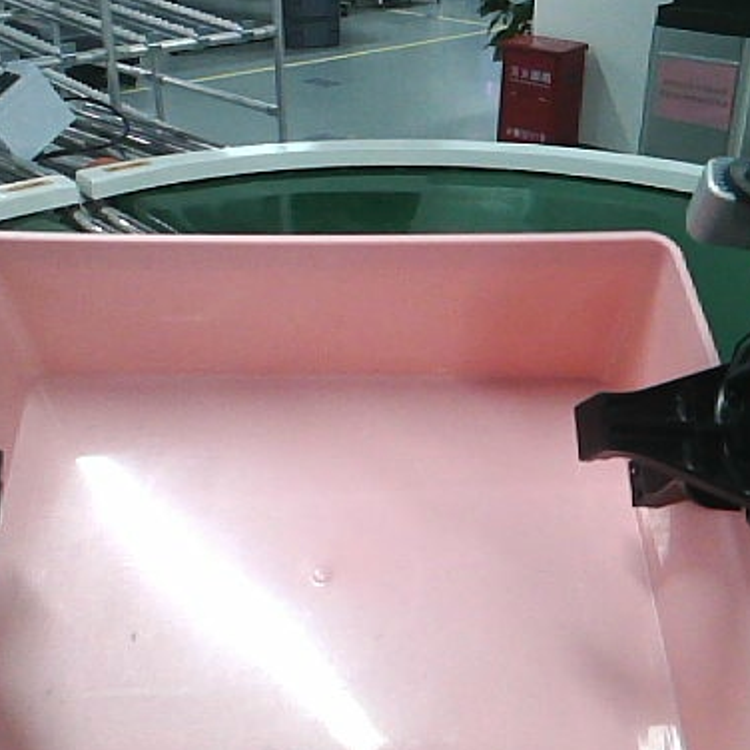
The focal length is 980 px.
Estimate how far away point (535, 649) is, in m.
0.43
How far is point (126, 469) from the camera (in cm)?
47.2
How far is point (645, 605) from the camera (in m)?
0.44
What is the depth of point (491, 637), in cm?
42.7
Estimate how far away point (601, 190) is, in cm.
170.3
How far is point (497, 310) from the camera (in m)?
0.48
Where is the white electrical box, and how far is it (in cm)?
(16, 106), 196.9 cm
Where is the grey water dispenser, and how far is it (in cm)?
(729, 68), 331.4 cm
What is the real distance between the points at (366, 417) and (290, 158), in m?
1.32
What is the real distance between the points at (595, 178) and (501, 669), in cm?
139.5
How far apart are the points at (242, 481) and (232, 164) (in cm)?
132.0
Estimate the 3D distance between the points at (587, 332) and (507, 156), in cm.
130.7
